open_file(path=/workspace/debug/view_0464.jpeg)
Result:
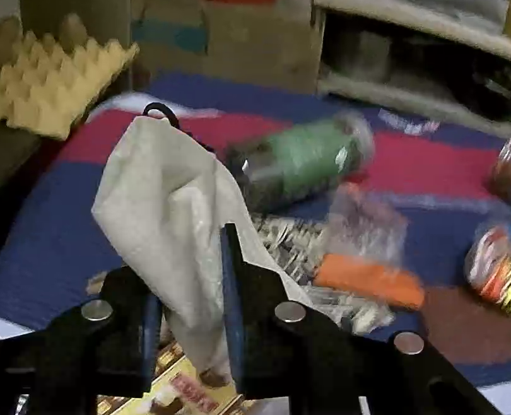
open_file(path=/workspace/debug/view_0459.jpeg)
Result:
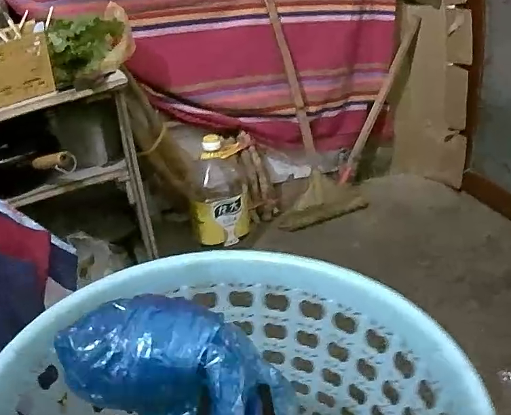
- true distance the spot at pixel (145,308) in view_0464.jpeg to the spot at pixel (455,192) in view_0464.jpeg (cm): 35.6
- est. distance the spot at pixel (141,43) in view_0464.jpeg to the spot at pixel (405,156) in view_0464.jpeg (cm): 53.8
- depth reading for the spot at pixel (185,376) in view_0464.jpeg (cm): 18.6
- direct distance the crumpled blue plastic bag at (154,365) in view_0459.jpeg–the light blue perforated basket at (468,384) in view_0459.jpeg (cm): 14.6
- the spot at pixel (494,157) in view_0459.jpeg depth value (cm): 133.8
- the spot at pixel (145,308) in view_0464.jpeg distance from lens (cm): 8.4
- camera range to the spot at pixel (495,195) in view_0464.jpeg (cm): 36.3
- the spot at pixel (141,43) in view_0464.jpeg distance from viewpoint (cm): 67.1
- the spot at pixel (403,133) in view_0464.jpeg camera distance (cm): 40.8
